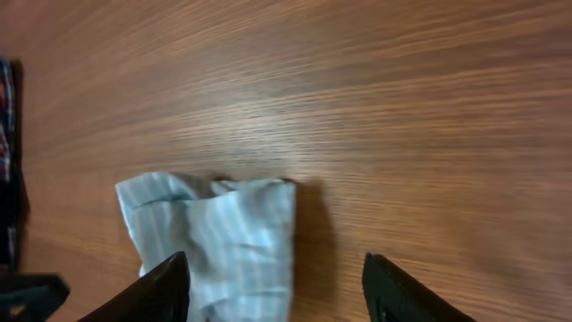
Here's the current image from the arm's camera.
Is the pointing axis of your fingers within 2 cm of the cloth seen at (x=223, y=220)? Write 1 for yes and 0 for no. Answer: 0
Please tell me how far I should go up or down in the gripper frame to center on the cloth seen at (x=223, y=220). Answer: down 3.3 cm
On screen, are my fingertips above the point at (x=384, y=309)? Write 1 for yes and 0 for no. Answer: 1
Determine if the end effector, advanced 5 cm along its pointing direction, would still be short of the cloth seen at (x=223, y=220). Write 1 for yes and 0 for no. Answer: 1
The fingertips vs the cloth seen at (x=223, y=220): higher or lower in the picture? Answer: lower
